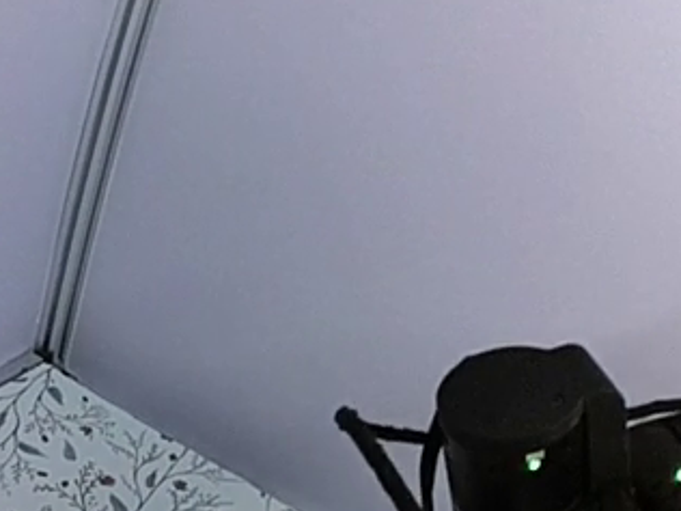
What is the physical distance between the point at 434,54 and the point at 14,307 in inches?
20.09

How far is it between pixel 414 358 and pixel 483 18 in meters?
0.33

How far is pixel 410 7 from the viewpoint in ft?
2.08

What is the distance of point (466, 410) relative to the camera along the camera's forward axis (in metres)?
0.27

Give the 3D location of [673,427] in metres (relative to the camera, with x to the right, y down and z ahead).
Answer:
(0.162, 0.081, 0.325)

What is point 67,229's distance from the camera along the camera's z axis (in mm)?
771

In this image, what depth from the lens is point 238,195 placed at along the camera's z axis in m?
0.72

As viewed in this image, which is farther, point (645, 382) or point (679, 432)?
point (645, 382)

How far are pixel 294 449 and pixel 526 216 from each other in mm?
347

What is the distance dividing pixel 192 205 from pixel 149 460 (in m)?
0.26

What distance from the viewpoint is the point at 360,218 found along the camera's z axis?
0.69 metres

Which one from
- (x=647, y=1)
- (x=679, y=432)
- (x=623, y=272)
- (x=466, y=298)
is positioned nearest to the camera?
(x=679, y=432)

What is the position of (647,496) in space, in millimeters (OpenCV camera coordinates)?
(135, 103, 290)

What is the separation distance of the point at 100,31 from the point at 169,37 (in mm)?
71

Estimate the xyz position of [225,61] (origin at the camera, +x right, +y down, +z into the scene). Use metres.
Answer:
(-0.111, -0.191, 0.698)

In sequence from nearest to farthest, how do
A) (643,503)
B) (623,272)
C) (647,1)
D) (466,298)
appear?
(643,503) → (647,1) → (623,272) → (466,298)

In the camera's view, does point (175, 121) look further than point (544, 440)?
Yes

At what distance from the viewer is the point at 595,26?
0.59 m

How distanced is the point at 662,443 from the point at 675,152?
1.183 feet

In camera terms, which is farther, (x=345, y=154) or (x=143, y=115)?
(x=143, y=115)

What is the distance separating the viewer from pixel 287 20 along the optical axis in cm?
67.0

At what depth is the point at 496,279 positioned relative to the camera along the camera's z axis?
2.186 feet

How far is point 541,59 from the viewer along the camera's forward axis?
613 mm
